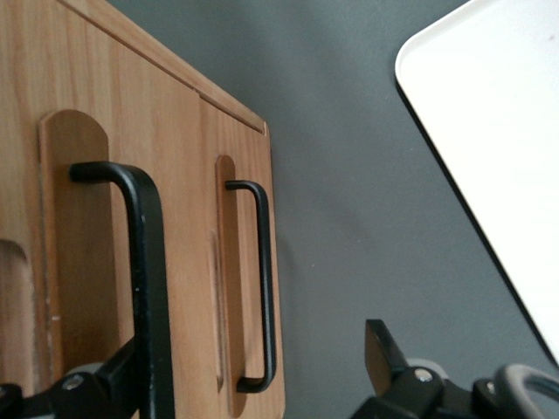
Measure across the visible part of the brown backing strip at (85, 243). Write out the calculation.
Actual size ≈ 2.7 cm
Edges: (45, 245), (112, 242)
Size in the image = √((112 − 45)² + (245 − 242)²) = 67 px
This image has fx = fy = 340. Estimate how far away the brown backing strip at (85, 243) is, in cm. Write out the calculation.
Distance from the camera = focal length × actual size ÷ size in the image = 340 × 2.7 ÷ 67 = 13.7 cm
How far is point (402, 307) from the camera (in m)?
0.36
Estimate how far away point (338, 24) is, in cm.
36.7
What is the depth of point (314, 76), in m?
0.38
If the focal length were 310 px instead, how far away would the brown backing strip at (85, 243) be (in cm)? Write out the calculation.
Distance from the camera = focal length × actual size ÷ size in the image = 310 × 2.7 ÷ 67 = 12.5 cm
